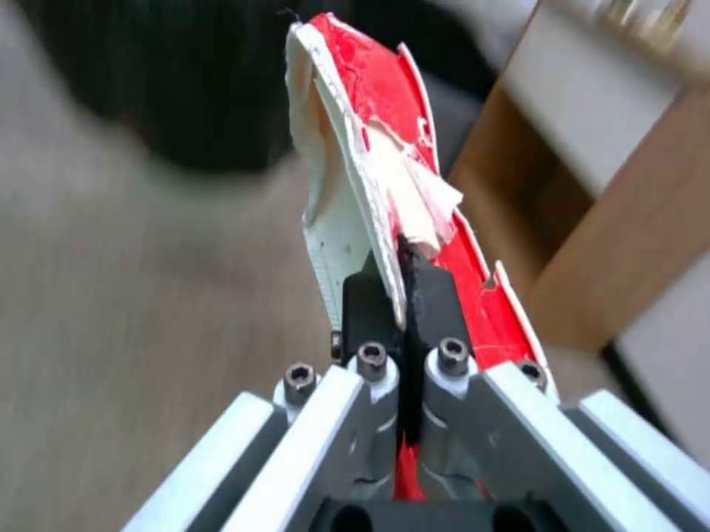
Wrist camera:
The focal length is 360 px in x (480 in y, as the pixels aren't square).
(1) Say which is more distant from the camera: point (29, 259) or point (583, 36).
Solution: point (583, 36)
(2) Is point (521, 220) set back farther from the camera than point (43, 270)?
Solution: Yes
(3) distance point (61, 508) and point (521, 220)
I need it in cm. Digits only.
Solution: 96
